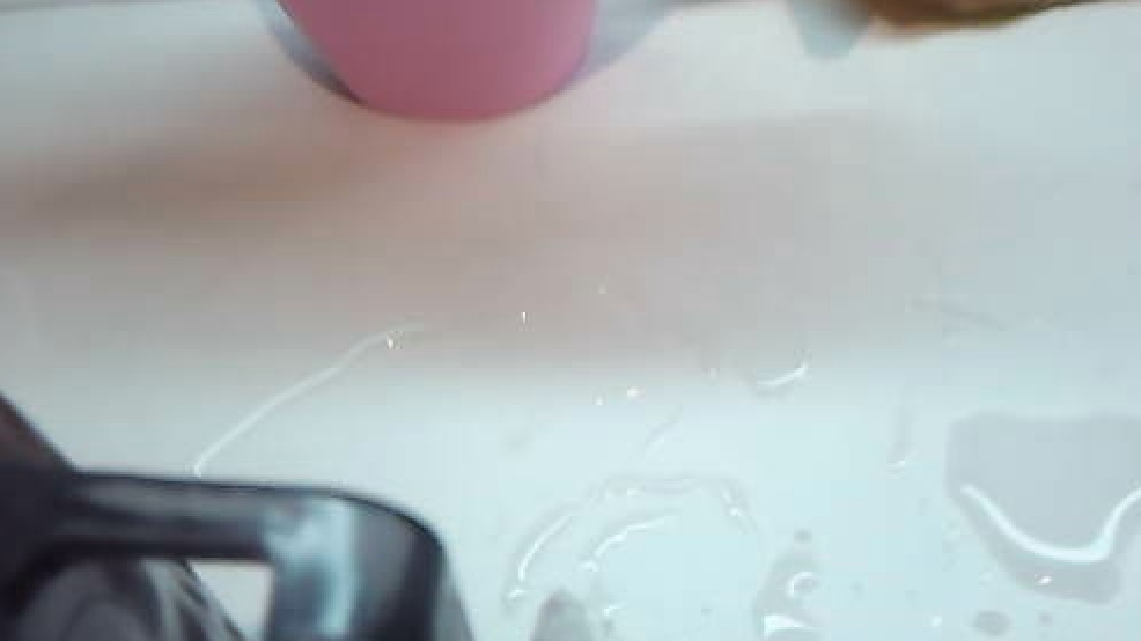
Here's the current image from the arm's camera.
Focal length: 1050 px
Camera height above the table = 187 millimetres
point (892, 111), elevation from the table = 0 millimetres
